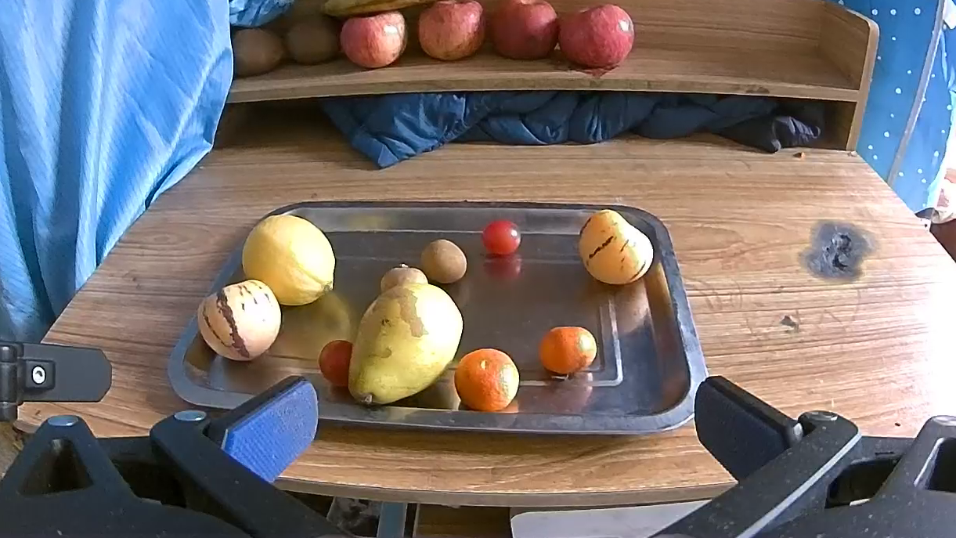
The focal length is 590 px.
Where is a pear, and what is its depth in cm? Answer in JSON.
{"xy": [405, 330], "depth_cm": 28.1}
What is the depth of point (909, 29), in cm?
50.1
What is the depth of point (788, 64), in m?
0.542
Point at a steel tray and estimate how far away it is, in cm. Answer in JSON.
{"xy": [663, 327], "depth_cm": 33.3}
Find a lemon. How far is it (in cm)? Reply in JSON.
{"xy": [289, 259], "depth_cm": 33.3}
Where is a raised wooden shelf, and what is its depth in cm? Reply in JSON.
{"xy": [694, 70], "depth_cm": 52.2}
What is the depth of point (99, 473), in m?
0.061
